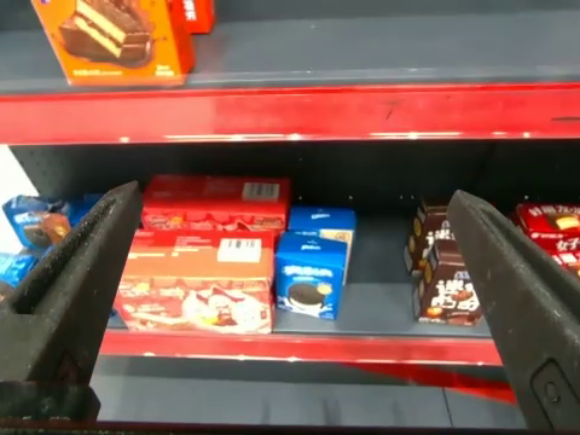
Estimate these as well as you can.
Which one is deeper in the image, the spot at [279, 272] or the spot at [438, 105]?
the spot at [279, 272]
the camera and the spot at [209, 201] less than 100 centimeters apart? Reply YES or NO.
YES
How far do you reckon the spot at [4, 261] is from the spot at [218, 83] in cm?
about 48.8 centimeters
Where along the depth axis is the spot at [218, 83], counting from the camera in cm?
about 31.4 centimeters
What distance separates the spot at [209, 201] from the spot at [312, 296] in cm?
about 20.8 centimeters
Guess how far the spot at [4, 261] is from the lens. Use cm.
about 58.1 centimeters
